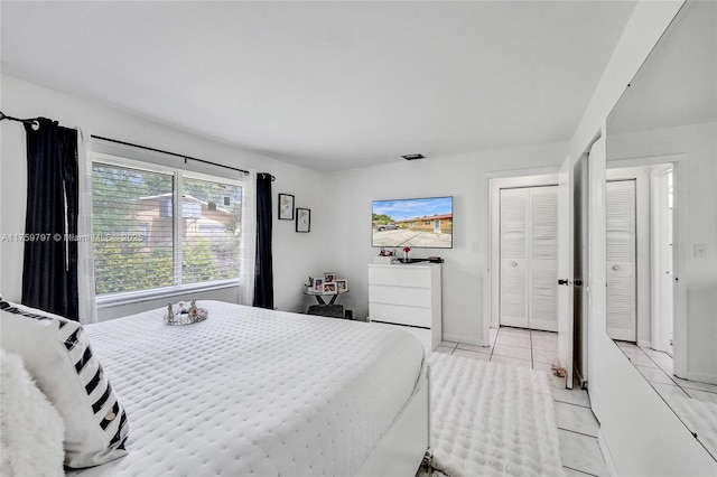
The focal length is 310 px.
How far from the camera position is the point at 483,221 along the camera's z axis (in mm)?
3709

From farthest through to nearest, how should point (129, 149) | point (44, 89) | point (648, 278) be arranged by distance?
point (129, 149) > point (44, 89) > point (648, 278)

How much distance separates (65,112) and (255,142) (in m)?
1.51

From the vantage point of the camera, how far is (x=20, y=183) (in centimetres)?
202

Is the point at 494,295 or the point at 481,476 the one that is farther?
the point at 494,295

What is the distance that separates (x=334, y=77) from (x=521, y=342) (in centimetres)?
374

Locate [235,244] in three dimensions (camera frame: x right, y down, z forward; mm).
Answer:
(-1407, 71, 3551)

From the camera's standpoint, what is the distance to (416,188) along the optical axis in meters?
4.17

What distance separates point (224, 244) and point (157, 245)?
703mm

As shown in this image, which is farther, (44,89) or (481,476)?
(44,89)

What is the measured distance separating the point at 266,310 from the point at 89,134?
184cm

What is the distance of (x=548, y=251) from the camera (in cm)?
427

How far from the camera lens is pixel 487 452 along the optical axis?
1.83 metres

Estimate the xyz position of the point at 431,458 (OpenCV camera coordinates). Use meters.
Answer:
(0.41, 1.24, 1.75)

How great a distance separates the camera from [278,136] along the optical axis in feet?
10.3

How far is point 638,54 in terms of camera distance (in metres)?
1.32

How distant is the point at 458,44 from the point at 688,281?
1.45 m

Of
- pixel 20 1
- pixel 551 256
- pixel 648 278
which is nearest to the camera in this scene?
pixel 648 278

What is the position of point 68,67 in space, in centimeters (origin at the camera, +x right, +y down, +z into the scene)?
(-175, -103, 188)

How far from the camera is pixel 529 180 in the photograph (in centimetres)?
427

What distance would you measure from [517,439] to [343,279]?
10.2 ft

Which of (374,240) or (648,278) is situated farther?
(374,240)

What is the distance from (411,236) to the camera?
164 inches
